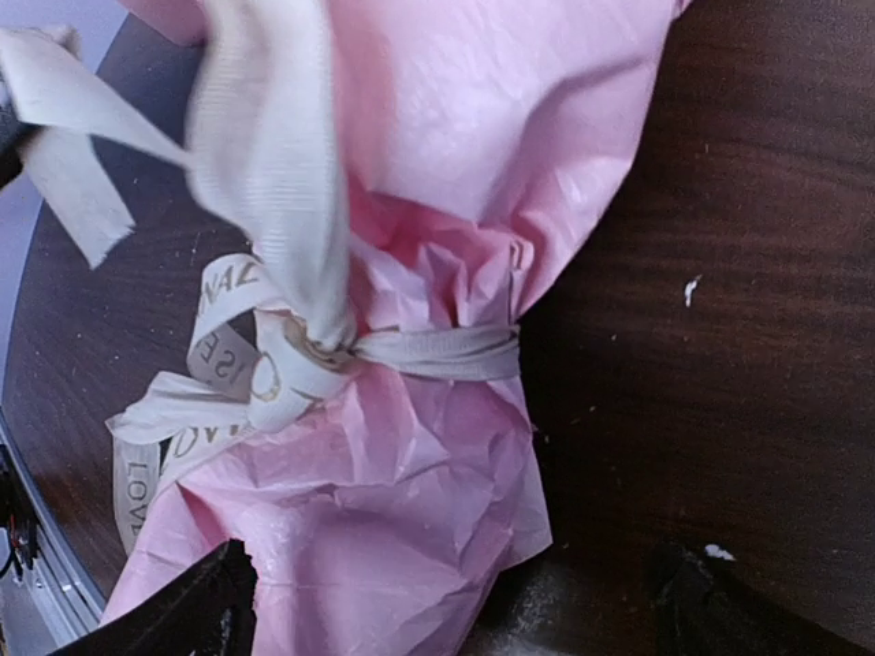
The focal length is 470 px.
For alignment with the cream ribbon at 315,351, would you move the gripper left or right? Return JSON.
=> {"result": "left"}
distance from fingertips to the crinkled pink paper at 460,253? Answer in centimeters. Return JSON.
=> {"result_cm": 6.9}
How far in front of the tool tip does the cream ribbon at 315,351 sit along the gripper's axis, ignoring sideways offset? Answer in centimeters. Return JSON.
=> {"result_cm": 2.4}
